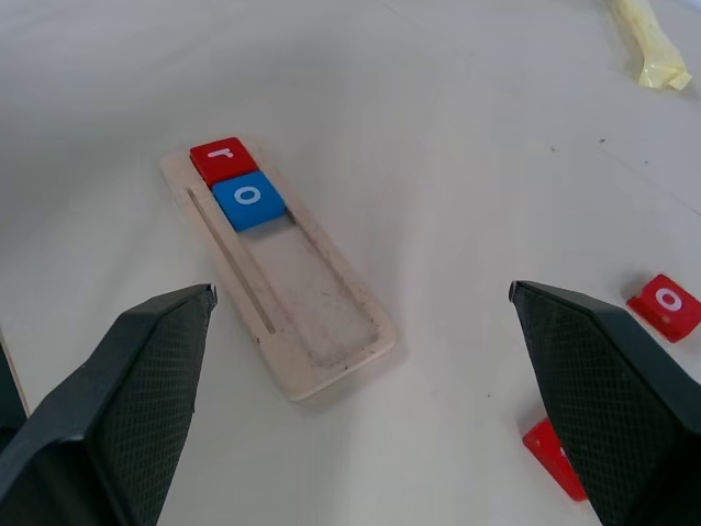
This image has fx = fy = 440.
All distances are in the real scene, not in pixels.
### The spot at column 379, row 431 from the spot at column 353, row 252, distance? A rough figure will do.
Roughly 10 cm.

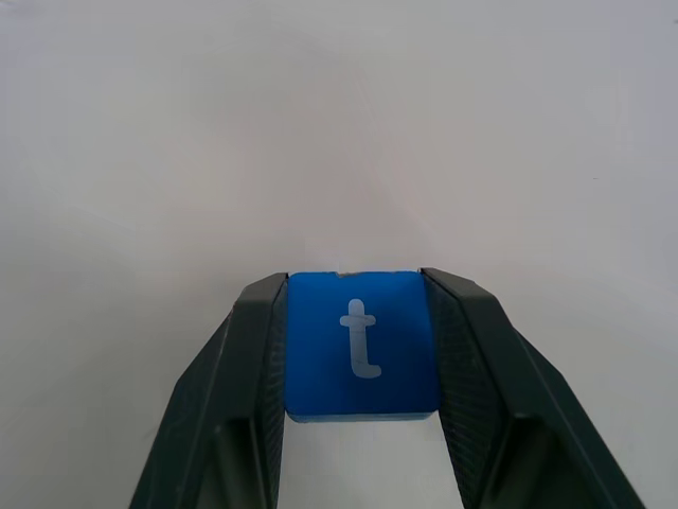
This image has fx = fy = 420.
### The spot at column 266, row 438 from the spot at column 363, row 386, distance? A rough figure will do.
Roughly 3 cm.

